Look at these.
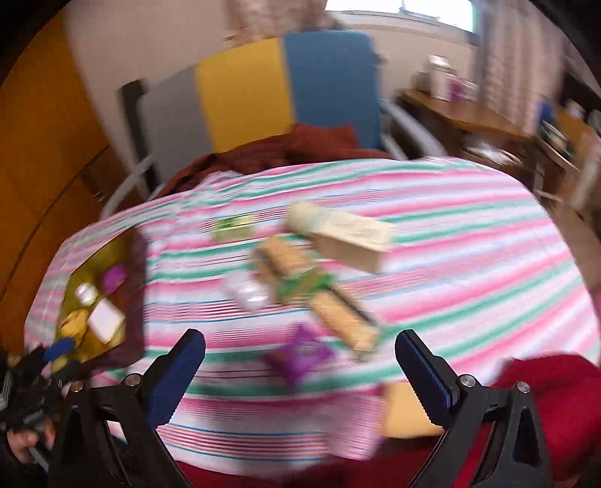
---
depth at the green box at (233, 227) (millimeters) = 358
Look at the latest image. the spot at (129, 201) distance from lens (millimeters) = 1254
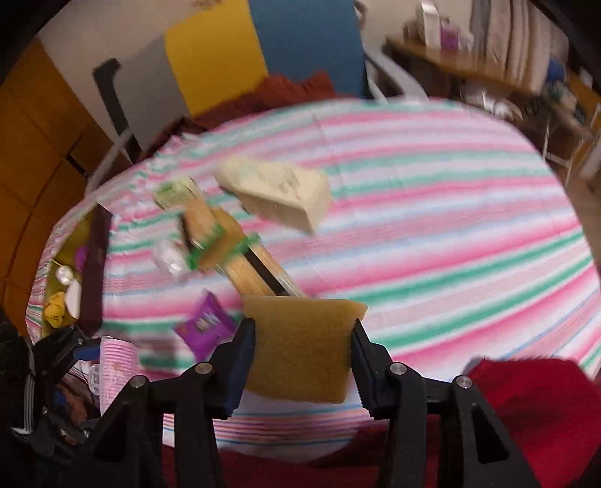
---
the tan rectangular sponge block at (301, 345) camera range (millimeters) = 103
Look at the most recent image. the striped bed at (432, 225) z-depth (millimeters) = 228
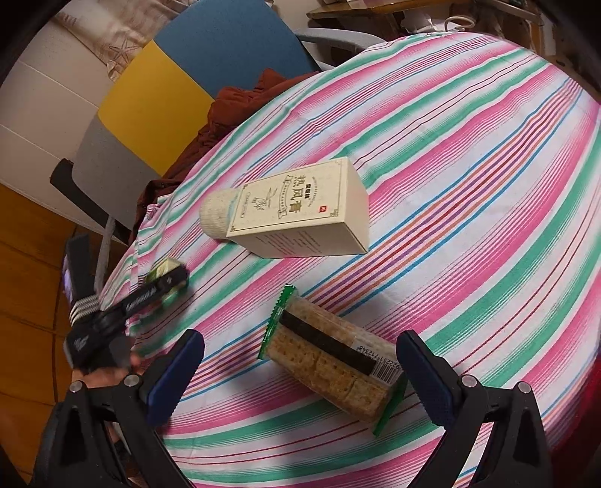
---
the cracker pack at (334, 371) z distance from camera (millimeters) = 128
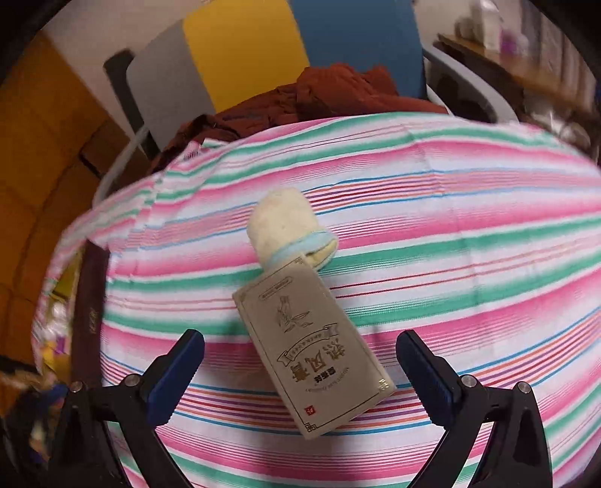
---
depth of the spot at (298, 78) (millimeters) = 447
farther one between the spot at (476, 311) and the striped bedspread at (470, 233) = striped bedspread at (470, 233)
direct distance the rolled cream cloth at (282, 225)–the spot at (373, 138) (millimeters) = 160
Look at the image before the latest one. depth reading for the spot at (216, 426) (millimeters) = 173
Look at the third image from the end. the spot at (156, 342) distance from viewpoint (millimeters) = 230
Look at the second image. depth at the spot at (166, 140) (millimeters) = 602
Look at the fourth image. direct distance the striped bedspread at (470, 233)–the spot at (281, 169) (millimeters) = 200
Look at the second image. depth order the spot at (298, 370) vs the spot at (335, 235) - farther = spot at (335, 235)
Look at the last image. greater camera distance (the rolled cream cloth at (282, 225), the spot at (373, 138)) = spot at (373, 138)
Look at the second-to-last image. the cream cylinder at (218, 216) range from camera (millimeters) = 207
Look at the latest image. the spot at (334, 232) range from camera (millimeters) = 190
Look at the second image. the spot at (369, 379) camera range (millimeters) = 72
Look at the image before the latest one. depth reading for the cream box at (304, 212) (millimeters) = 142
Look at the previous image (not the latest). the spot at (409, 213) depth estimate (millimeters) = 156
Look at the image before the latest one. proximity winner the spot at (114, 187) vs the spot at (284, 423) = spot at (284, 423)
